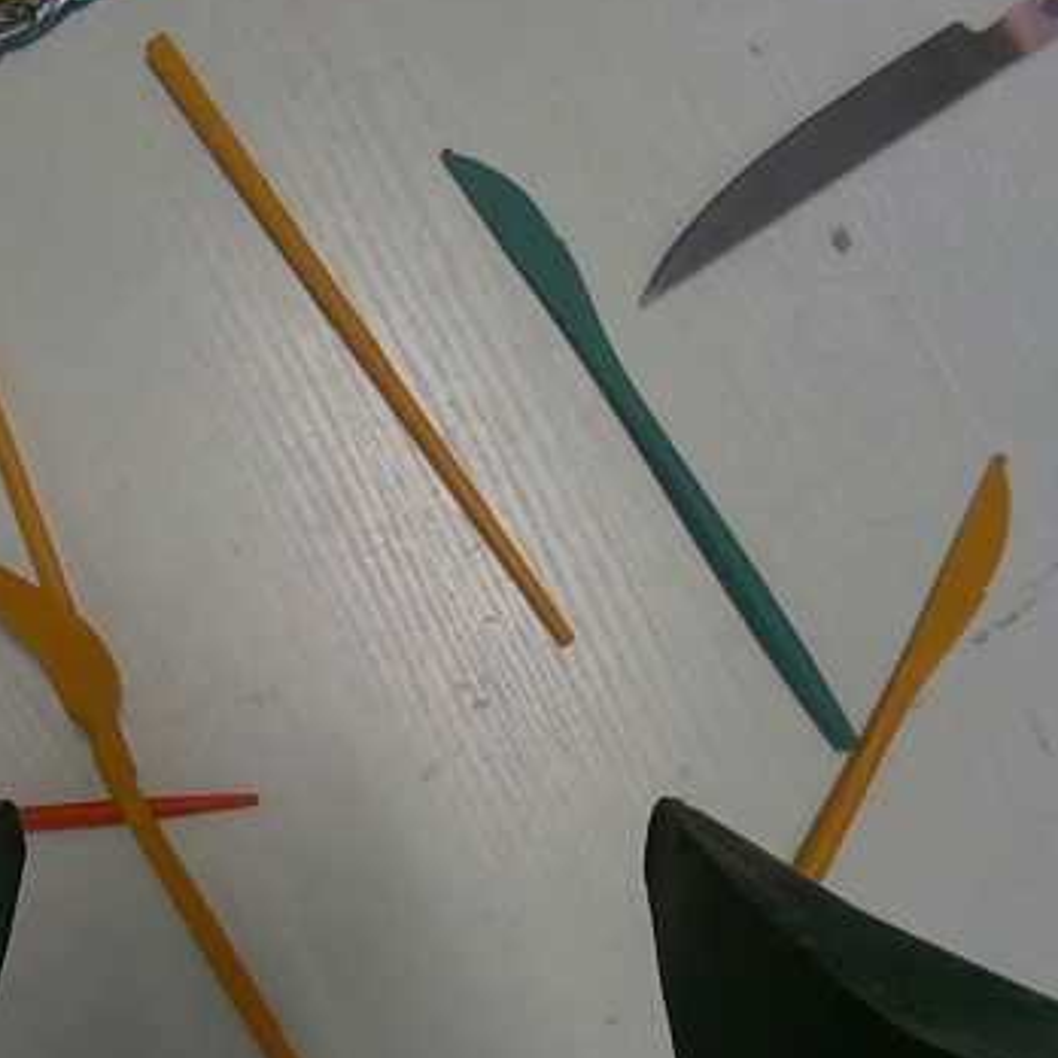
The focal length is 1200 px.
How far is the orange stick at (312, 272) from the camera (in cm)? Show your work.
Actual size ≈ 18.8 cm
Edges: (153, 41), (568, 645)
Apparent size = √((568 - 153)² + (645 - 41)²) = 733 px
Depth = focal length · actual size / apparent size = 1200 · 18.8 / 733 = 30.8 cm
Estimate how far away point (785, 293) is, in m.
0.315
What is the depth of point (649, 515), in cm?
31.4
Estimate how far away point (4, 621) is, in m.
0.307
